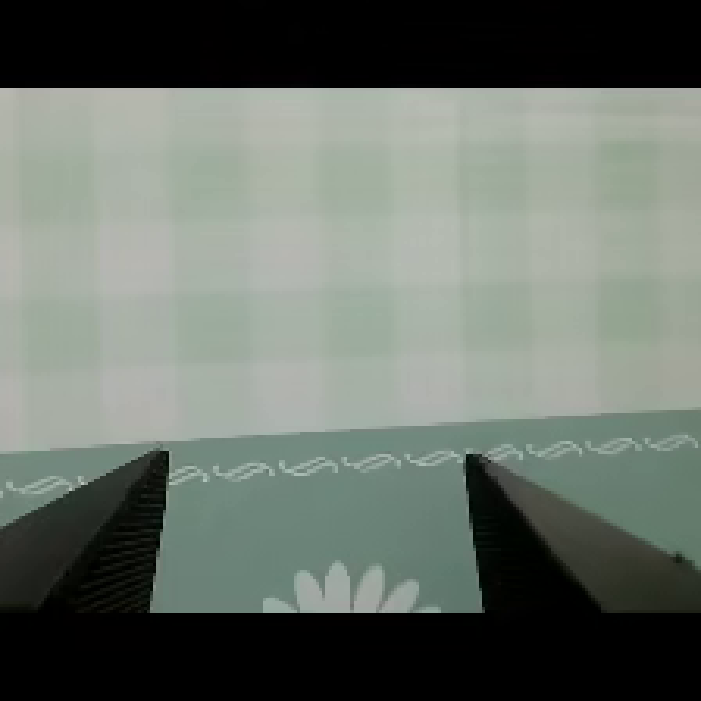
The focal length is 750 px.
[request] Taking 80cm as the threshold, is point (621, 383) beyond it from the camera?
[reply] No
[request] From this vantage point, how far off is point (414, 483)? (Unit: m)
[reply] Roughly 0.409m from the viewpoint.
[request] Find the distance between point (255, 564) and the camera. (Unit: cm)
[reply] 39.6cm or so.
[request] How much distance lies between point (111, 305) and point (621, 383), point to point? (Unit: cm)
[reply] 28.3cm
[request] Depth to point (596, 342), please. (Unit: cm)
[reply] Somewhere near 42.3cm.
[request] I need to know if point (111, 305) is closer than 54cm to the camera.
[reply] Yes
